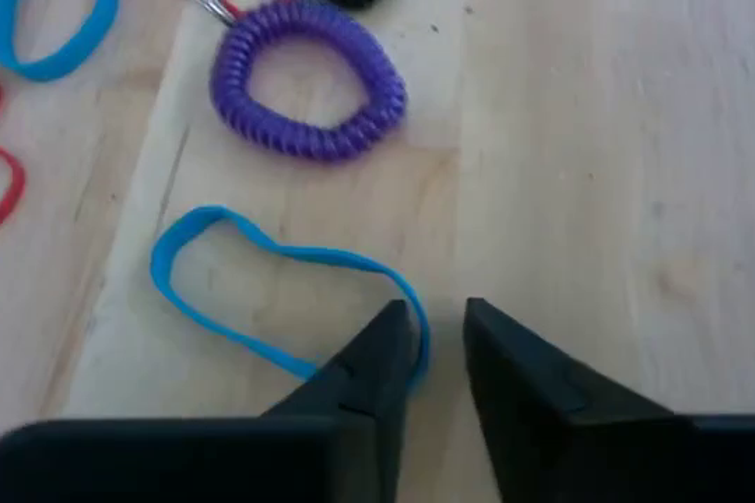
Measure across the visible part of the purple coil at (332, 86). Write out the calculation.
True size ≈ 5.3 cm
Edges: (218, 54), (404, 107)
Apparent size = sqrt((404 - 218)^2 + (107 - 54)^2) = 193 px
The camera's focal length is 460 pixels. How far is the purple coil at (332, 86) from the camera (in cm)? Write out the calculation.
Distance = focal length * true size / apparent size = 460 * 5.3 / 193 = 12.6 cm
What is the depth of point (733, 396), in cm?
10.3
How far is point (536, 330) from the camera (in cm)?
10.8
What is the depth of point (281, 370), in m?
0.105
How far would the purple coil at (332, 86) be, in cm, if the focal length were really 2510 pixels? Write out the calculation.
Distance = focal length * true size / apparent size = 2510 * 5.3 / 193 = 68.9 cm
